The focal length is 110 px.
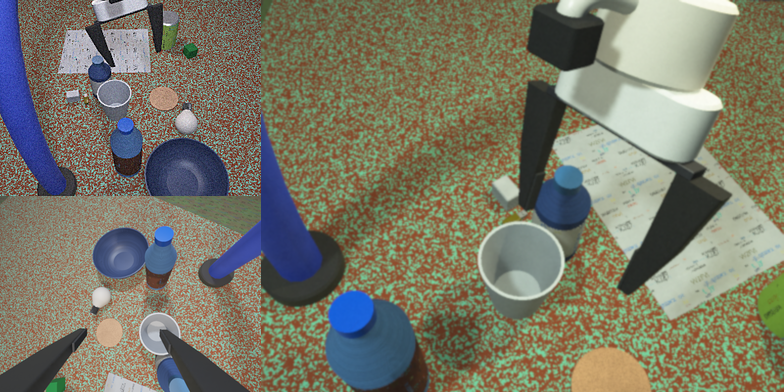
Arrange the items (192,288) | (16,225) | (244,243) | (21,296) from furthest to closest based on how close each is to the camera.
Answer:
1. (16,225)
2. (21,296)
3. (192,288)
4. (244,243)

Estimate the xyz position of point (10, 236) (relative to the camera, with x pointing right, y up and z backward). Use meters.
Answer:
(-0.578, 0.275, -0.551)

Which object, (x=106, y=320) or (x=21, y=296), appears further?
(x=21, y=296)

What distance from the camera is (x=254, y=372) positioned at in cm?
27.8

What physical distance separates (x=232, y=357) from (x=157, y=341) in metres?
0.188

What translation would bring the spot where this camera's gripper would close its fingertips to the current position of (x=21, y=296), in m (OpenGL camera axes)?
(-0.417, 0.040, -0.296)

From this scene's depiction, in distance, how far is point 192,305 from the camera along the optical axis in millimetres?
340

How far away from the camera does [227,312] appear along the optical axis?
321 millimetres

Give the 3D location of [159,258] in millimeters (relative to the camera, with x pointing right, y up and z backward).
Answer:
(55, 67, -217)

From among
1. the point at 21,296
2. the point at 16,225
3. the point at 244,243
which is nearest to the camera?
the point at 244,243

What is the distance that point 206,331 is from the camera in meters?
0.316

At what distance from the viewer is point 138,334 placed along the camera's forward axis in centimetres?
34.3

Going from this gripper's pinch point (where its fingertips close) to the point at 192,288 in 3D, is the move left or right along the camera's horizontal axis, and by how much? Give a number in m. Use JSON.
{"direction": "right", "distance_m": 0.203}

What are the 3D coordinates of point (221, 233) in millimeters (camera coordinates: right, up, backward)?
(307, 206, -386)

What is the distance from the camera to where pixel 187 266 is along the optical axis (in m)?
0.374

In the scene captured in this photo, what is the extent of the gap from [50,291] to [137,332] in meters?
0.361

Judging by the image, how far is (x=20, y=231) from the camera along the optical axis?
1.807 feet

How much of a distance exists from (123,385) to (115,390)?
28 mm

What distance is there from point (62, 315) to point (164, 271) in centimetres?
36.8

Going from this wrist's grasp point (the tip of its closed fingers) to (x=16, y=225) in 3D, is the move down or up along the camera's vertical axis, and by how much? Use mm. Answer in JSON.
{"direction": "up", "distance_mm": 392}

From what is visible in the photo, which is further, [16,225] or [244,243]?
[16,225]

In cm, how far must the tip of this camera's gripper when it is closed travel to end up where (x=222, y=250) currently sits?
42.3

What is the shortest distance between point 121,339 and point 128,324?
0.048m

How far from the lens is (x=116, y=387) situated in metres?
0.315

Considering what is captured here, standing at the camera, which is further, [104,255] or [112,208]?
[112,208]

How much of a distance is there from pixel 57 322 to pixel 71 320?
5.4 cm

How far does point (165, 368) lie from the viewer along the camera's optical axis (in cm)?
21.7
